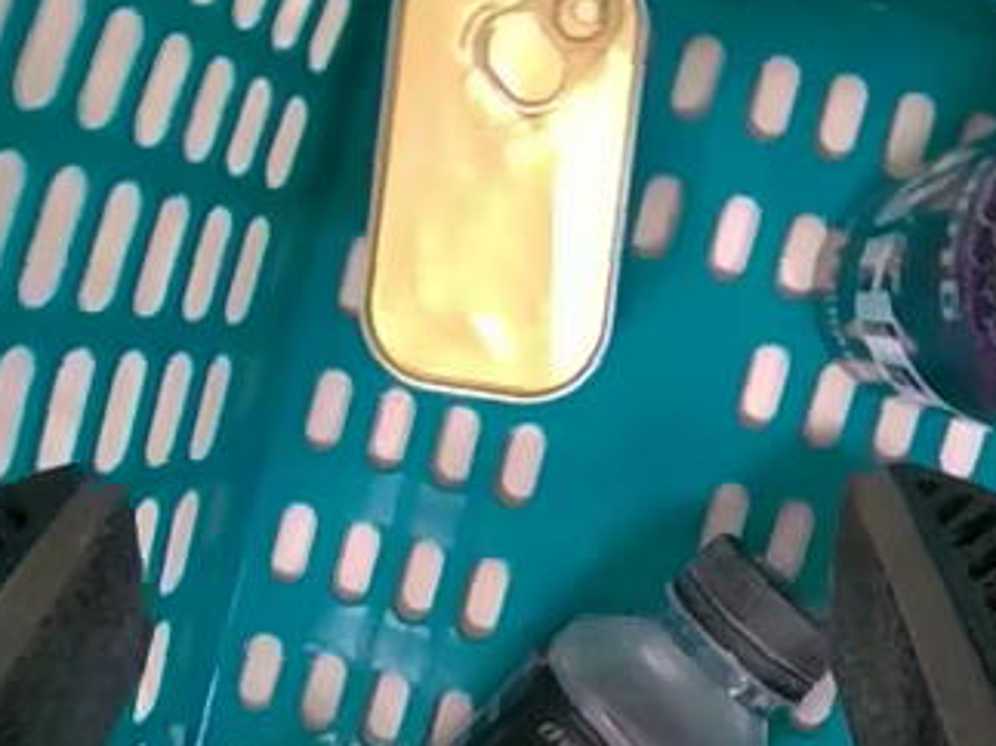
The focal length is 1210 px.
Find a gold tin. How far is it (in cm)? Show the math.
Pixel: (516, 41)
Edge pixels: (381, 152), (626, 181)
Span in pixels = sqrt((626 - 381)^2 + (181 - 152)^2) = 247 px
Actual span ≈ 5.4 cm
Depth = focal length * actual span / span in pixels = 1210 * 5.4 / 247 = 26.5 cm
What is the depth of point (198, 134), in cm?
25.2
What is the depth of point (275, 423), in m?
0.32
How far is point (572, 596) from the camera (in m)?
0.32
